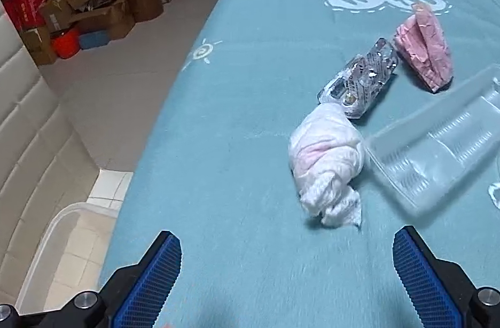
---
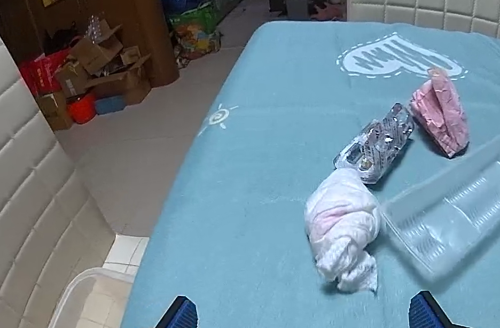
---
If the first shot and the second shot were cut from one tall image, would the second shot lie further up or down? up
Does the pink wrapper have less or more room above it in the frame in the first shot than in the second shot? less
